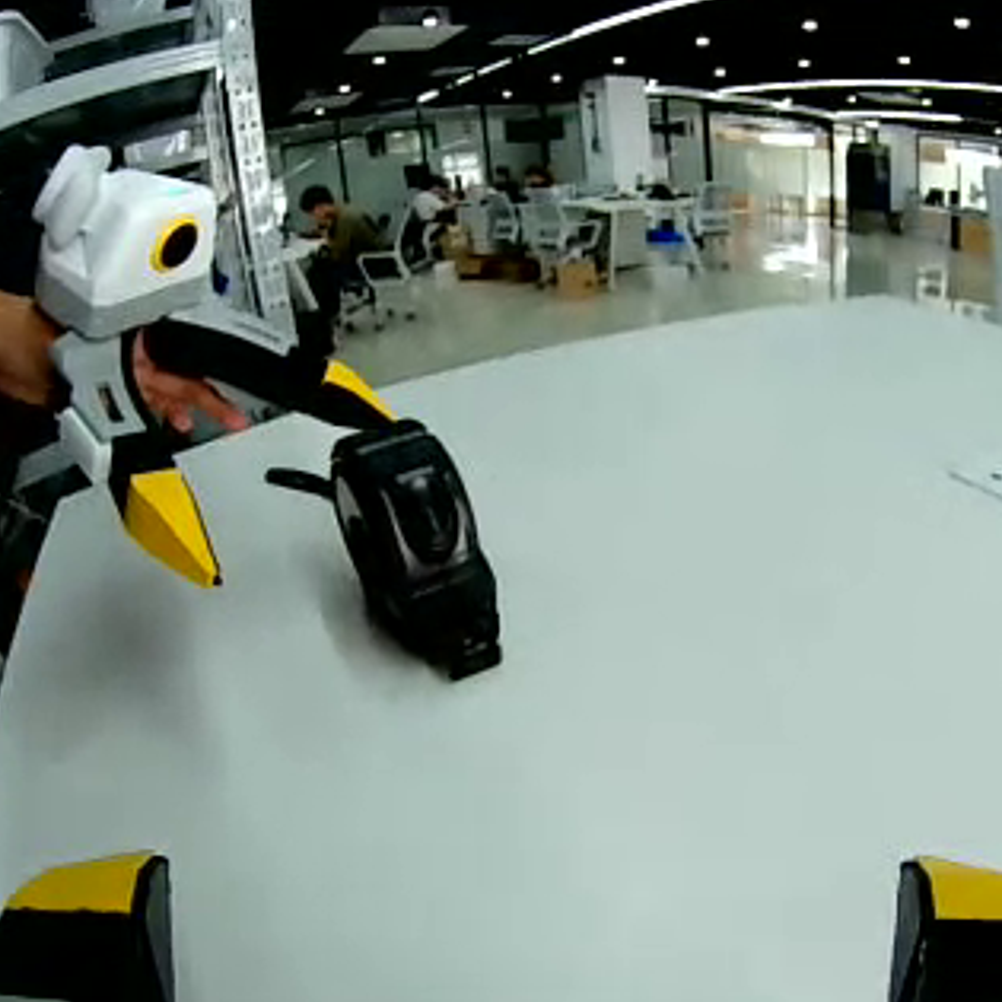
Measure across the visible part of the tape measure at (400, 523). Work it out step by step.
True span ≈ 11.4 cm
Edges: (338, 440), (502, 659)
Span in pixels = √((502 - 338)² + (659 - 440)²) = 274 px
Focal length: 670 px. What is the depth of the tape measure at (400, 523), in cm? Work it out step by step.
Distance = focal length · true span / span in pixels = 670 · 11.4 / 274 = 27.9 cm
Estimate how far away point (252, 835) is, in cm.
19.7
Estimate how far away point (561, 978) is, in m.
0.151
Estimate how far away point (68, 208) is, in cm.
20.6
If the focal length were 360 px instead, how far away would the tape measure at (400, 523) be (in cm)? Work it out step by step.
Distance = focal length · true span / span in pixels = 360 · 11.4 / 274 = 15.0 cm
